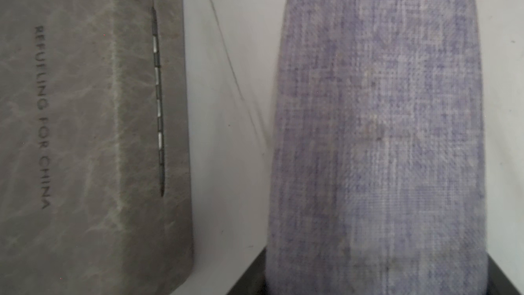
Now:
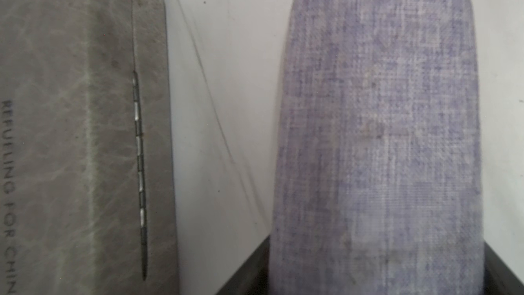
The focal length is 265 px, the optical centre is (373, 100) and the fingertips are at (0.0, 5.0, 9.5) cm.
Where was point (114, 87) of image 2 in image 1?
[136, 18]
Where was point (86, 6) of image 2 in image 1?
out of view
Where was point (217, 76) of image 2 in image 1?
[228, 19]
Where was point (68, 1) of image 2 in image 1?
out of view
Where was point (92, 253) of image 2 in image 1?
[117, 162]
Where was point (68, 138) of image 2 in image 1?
[95, 59]
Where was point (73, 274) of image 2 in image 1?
[101, 179]
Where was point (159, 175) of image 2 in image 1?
[175, 107]
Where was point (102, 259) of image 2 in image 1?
[126, 168]
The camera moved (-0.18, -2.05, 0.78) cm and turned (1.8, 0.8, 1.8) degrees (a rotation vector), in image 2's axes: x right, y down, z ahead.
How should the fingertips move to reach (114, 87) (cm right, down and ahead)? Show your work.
Match in image 1: (136, 18)
Lens distortion: small
Corrected for the turn = (136, 18) rotated by (-1.8, -0.8, -1.8) degrees = (129, 34)
Parallax in y = 34 - 87 = -53 px
Pixels from centre = 34 - 100 = -66 px
Depth = (focal length · move down - pixels from centre · move ahead) / parallax = (265 · (-2.05) - (-66) · 0.78) / (-53) = (-543.25 - (-51.48)) / (-53) = -491.77 / (-53) = 9.3 cm
Right of the camera = (x - centre x) · depth / focal length = (114 - 373) · 9.3 / 265 = -9.1 cm
Down from the camera = (y - centre y) · depth / focal length = (87 - 100) · 9.3 / 265 = -0.5 cm
From the fingertips = (right, down, depth) - fingertips = (-9.1, -0.5, 9.3) - (0.0, 5.0, 9.5) = (-9.1, -5.5, -0.2) cm
Between the fingers? no
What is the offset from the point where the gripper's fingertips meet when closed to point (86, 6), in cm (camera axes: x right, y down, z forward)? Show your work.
Match in image 1: out of view, so can't triangulate
Estimated depth ≈ 9.6 cm
Right of the camera ≈ -10.4 cm
Down from the camera ≈ -3.2 cm
From the fingertips = (right, down, depth) - fingertips = (-10.4, -3.2, 9.6) - (0.0, 5.0, 9.5) = (-10.4, -8.2, 0.1) cm
Between the fingers? no
